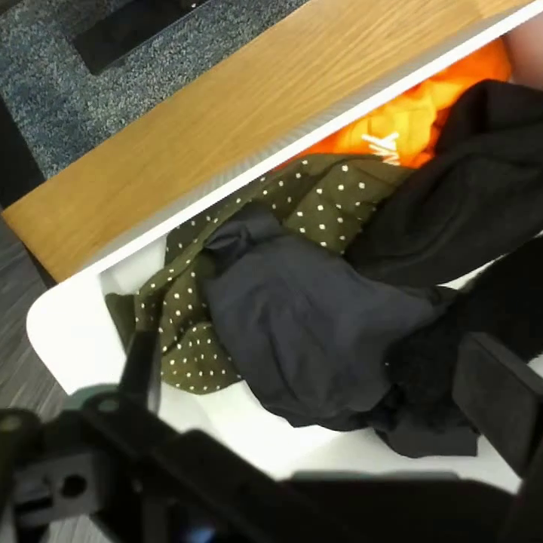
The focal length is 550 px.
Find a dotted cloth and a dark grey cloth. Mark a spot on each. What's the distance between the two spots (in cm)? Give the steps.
Dotted cloth: pixel (322, 194), depth ≈ 39.0 cm
Dark grey cloth: pixel (309, 321), depth ≈ 42.3 cm
Difference in the image plane ≈ 9.2 cm
Depth difference = 42.3 - 39.0 = 3.3 cm
Total distance = √(difference in the image plane² + depth difference²) = √(9.2² + 3.3²) = 9.8 cm
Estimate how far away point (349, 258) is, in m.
0.41
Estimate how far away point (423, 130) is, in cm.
38.1
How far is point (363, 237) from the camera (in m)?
0.41
